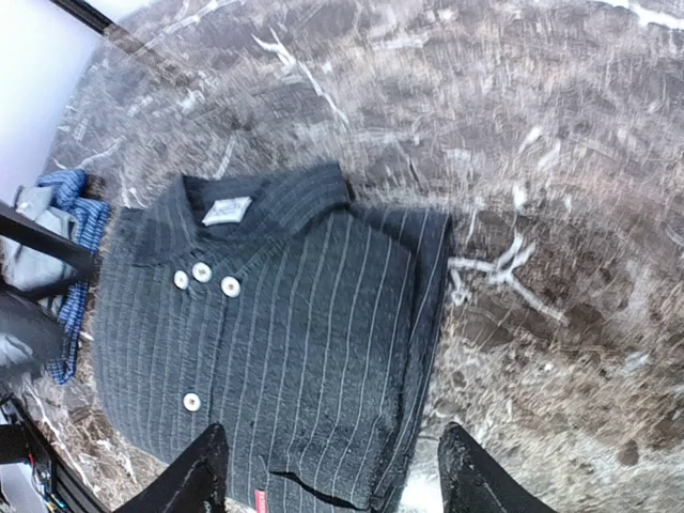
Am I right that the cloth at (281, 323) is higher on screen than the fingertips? Yes.
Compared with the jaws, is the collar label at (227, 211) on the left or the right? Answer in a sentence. It's left for the collar label at (227, 211).
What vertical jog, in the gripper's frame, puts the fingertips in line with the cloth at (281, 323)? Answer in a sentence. It's 3.4 cm down in the gripper's frame.
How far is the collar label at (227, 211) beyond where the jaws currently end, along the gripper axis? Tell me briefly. Looks like 17.1 cm.
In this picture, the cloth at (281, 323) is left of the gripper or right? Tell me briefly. Left, as far as I can tell.
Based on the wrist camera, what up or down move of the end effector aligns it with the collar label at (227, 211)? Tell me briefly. A correction of 1.1 cm up.
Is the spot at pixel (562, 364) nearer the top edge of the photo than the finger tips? Yes.
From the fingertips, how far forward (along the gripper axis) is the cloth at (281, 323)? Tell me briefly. Around 10.6 cm to go.
